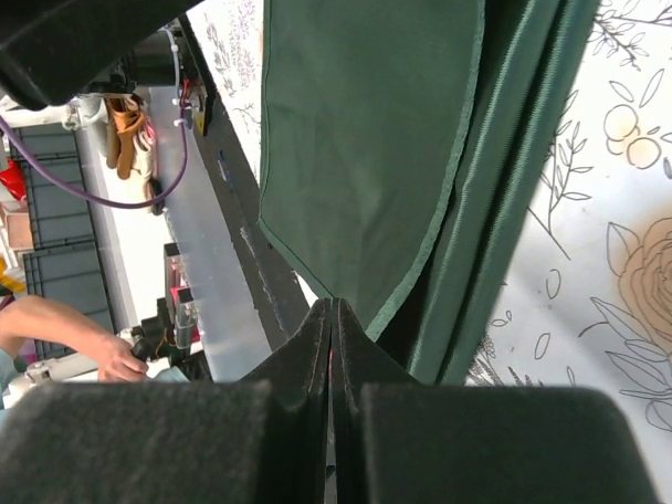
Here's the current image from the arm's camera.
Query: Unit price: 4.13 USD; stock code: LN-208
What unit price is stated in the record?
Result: 4.13 USD
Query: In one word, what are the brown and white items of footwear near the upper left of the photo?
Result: Shoes
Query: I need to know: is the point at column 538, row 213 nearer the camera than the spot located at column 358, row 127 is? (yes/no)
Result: yes
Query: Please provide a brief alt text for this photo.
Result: A black gripper is positioned over green fabric lying on a surface with a printed floral design.
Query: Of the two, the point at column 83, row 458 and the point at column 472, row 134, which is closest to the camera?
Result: the point at column 83, row 458
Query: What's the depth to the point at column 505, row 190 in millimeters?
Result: 146 millimeters
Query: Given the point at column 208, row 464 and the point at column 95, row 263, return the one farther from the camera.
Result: the point at column 95, row 263
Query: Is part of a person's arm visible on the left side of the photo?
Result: Yes, part of a person's arm is visible on the left side.
